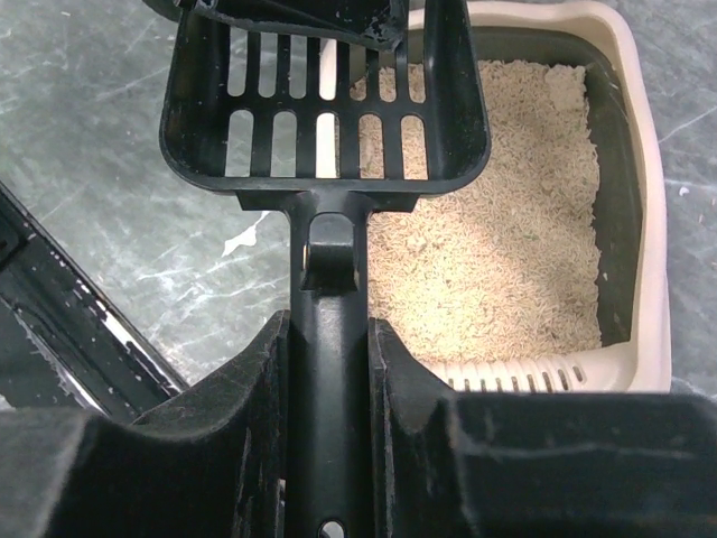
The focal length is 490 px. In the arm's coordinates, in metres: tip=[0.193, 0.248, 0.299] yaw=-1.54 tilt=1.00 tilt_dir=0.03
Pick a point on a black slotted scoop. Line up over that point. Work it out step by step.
Black slotted scoop: pixel (319, 504)
Spot straight below the gripper: (338, 327)
Gap right in the picture ≈ -0.003 m
Gap up in the picture ≈ -0.041 m
Picture right, in the arm's axes = (cos(yaw), sin(yaw)) = (cos(-1.54), sin(-1.54)) = (0.031, -1.000)
Picture up, in the arm's axes = (-sin(yaw), cos(yaw)) = (1.000, 0.031)
Move = gap right * picture right + gap up * picture up = -0.003 * (0.031, -1.000) + (-0.041) * (1.000, 0.031) = (-0.041, 0.002) m
Target = tip + move = (0.193, 0.248) + (-0.041, 0.002) = (0.152, 0.250) m
Length of the move = sqrt((-0.041)^2 + 0.002^2) = 0.041 m
Lined up before moving (within 0.02 m)? 0.041 >= 0.02, so no
